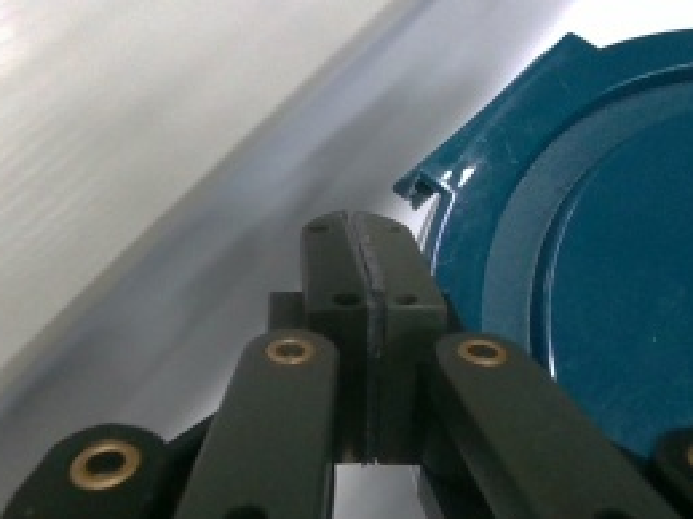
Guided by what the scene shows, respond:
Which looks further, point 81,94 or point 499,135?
point 81,94

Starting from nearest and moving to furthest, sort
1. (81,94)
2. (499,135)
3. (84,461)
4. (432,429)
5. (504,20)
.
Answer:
(84,461)
(432,429)
(499,135)
(81,94)
(504,20)

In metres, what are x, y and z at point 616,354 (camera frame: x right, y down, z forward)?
(0.050, 0.018, 0.109)

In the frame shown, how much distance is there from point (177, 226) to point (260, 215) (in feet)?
0.081

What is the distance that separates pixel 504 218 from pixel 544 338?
0.088 feet

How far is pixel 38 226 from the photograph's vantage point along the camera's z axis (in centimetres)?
15.3

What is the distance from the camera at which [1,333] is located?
0.138m

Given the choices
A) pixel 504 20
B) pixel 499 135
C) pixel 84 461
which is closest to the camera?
pixel 84 461

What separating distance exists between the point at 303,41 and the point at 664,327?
0.136 m

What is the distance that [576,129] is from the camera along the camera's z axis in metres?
0.132

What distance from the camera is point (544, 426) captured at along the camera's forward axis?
66 mm

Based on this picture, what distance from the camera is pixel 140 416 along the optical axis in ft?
0.480

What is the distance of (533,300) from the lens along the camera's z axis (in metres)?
0.115

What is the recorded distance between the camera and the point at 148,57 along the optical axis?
0.181 m

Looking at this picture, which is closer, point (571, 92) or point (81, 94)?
point (571, 92)

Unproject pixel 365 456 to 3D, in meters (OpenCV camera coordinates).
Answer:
(0.003, 0.031, 0.090)

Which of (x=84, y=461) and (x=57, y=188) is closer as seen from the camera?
(x=84, y=461)

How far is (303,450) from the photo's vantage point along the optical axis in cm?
6.1

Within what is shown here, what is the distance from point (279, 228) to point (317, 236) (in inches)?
2.21

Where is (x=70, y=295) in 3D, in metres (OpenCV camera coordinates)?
(-0.071, 0.009, 0.145)

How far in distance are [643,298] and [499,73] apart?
119 millimetres

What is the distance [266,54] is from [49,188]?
0.079 m

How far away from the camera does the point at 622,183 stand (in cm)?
12.5
